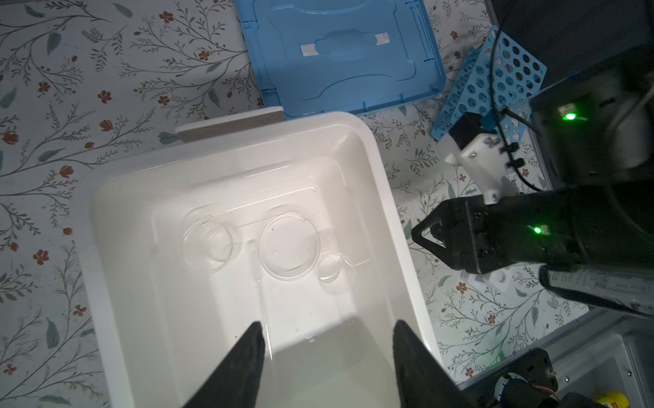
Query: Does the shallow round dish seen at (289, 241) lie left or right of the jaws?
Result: Left
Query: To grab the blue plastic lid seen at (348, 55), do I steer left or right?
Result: Right
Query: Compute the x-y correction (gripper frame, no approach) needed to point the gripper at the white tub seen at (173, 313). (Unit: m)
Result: Left 0.151 m, down 0.106 m
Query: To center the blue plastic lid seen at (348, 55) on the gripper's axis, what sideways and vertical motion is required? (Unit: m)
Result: Right 0.043 m, up 0.125 m
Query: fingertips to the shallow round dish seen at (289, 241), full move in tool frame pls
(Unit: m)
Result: Left 0.054 m, down 0.118 m, forward 0.229 m
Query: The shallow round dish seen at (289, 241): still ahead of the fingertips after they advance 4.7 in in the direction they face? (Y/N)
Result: Y
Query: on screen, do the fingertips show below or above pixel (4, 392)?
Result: Above
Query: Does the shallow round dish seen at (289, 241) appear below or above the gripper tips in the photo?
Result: Above
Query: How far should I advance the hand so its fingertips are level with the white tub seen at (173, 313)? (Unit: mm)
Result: 99 mm
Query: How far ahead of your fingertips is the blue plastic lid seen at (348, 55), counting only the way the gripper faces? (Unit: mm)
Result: 405 mm
